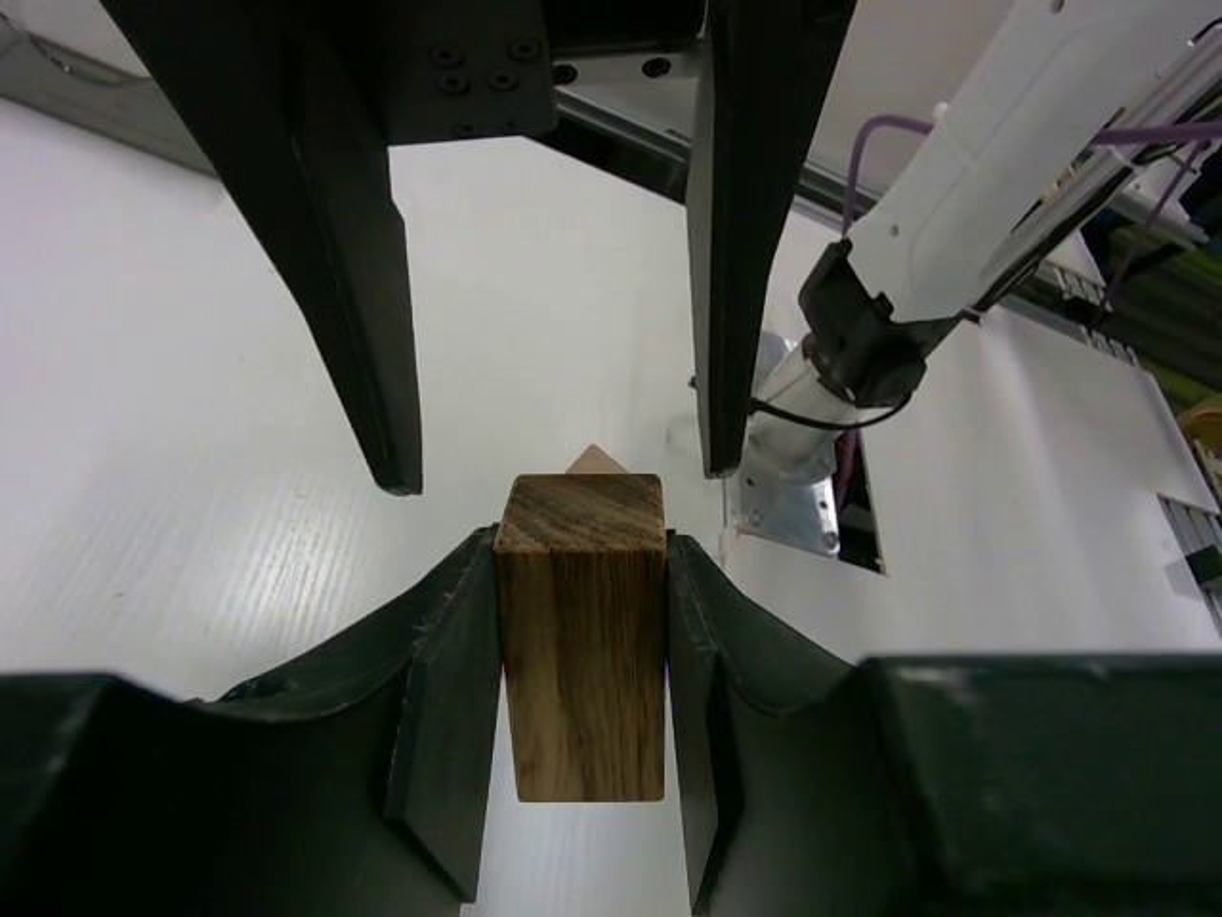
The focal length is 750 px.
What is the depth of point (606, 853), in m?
0.353
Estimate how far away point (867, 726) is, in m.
0.038
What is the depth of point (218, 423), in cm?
39.2
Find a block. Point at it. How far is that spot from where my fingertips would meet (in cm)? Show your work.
Where the fingertips would meet: pixel (584, 552), depth ≈ 14.9 cm
Block: pixel (579, 549), depth ≈ 12.8 cm
Forward = object depth - fingertip depth = 12.8 - 14.9 = -2.1 cm
Right of the fingertips ≈ 0.0 cm
Down from the fingertips ≈ -0.3 cm
Straight-line distance = sqrt(forward^2 + right^2 + down^2) = sqrt((-2.1)^2 + 0.0^2 + (-0.3)^2) = 2.1 cm
